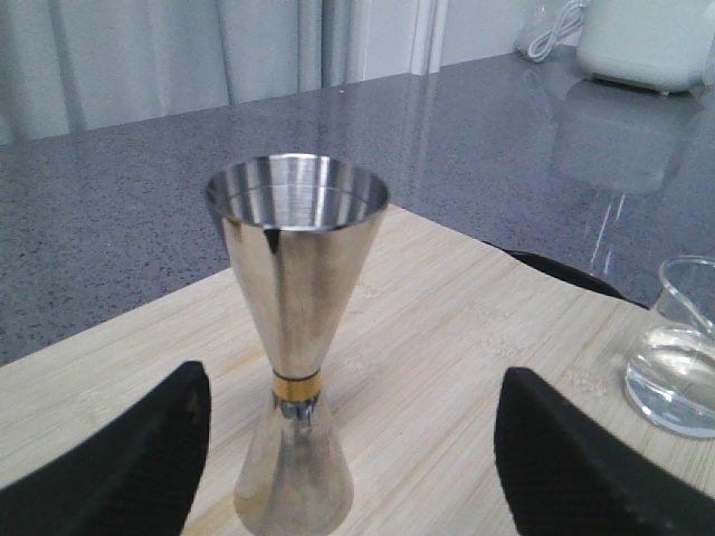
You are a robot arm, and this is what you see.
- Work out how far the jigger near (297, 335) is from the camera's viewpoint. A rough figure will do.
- ~14 centimeters
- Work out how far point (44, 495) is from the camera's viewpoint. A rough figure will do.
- ~7 centimeters
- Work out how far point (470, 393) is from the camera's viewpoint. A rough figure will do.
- ~24 centimeters
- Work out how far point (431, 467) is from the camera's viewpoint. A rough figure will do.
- ~21 centimeters
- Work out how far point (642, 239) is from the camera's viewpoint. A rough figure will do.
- ~43 centimeters
